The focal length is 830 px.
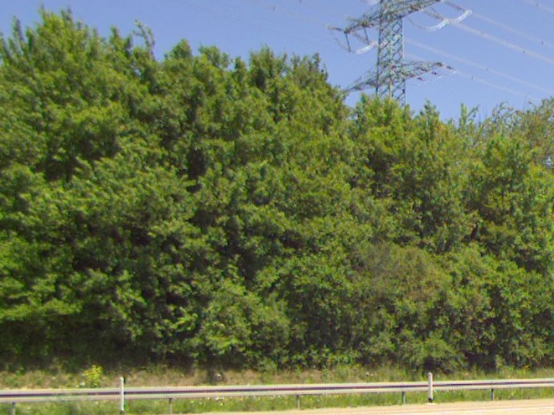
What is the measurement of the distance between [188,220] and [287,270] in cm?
435

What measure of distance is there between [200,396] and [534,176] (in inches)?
853

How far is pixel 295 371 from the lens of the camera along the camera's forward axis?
31.0 meters

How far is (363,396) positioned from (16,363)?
10824mm

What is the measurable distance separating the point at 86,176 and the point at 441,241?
15888mm

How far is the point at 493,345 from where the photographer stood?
35866 mm

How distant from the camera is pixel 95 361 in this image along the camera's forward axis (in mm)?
28690

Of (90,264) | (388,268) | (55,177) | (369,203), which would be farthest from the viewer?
(369,203)

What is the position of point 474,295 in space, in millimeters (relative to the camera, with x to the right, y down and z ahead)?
(8327, 3495, 34518)

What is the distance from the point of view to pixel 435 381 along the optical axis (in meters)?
28.7

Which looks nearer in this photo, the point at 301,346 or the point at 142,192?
the point at 142,192

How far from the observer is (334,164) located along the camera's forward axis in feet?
114

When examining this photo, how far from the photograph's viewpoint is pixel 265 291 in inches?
1252

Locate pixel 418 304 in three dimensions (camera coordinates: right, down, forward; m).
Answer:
(5.77, 3.77, 34.06)

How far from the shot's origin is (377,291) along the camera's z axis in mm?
34484

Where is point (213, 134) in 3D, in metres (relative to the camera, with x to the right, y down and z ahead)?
(-2.08, -2.45, 31.42)

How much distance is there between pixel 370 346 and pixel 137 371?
8929 millimetres

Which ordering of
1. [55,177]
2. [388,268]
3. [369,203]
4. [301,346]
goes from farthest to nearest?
[369,203] → [388,268] → [301,346] → [55,177]

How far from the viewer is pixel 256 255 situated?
32370mm

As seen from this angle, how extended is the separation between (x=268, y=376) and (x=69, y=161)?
390 inches

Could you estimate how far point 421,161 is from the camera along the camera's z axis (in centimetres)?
3795

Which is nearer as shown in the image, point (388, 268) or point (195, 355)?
point (195, 355)

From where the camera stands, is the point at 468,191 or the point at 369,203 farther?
the point at 468,191
